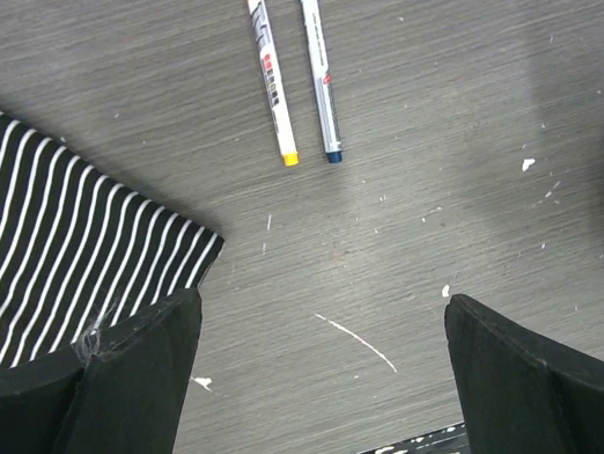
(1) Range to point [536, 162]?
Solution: That's 12.2 inches.
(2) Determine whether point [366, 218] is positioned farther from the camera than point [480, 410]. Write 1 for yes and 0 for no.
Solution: 1
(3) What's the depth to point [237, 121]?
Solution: About 11.6 inches from the camera.
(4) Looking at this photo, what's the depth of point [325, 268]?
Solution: 12.5 inches, roughly.
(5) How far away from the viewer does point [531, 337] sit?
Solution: It's 3.9 inches away.
